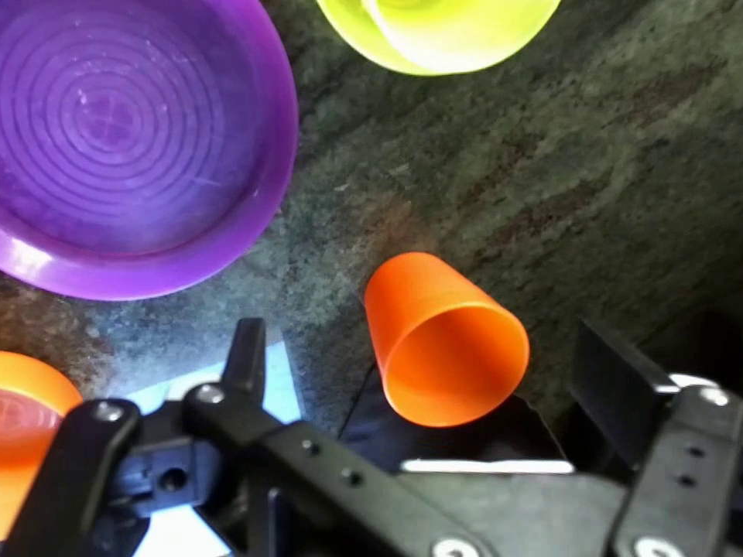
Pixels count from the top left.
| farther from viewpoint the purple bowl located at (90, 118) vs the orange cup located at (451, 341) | orange cup |
